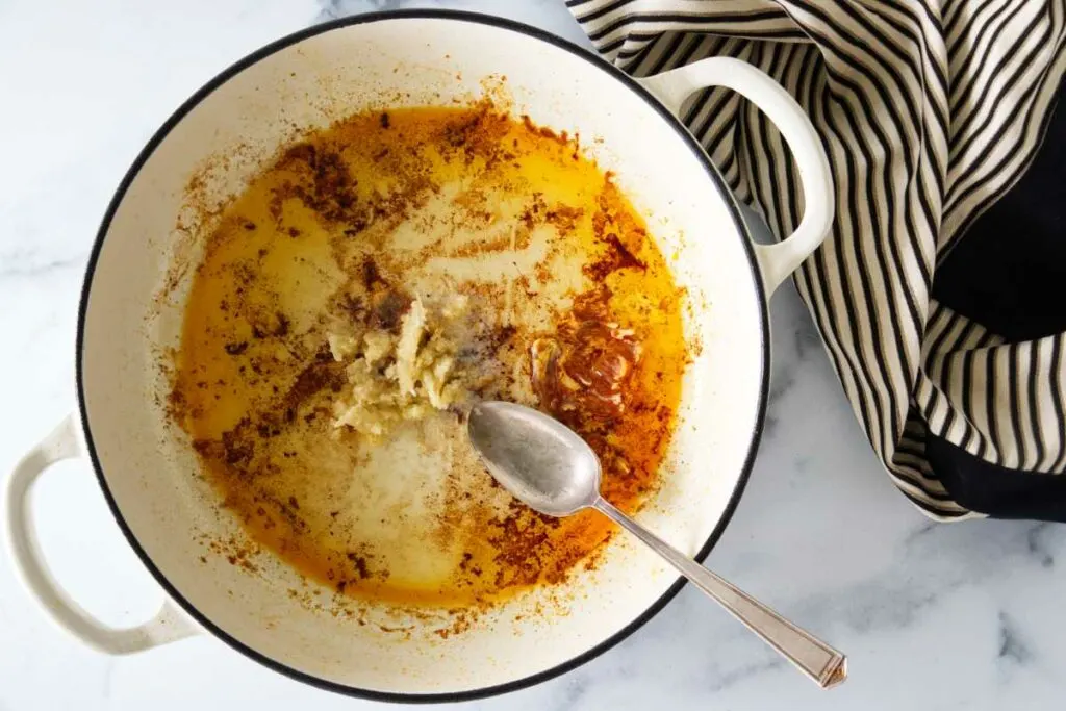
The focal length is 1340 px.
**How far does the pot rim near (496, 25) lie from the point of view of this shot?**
About 555 mm

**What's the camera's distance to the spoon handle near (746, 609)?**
About 539 mm

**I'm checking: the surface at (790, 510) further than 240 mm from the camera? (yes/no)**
Yes

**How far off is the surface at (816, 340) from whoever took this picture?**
About 606 mm

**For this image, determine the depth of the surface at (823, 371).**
About 606 mm

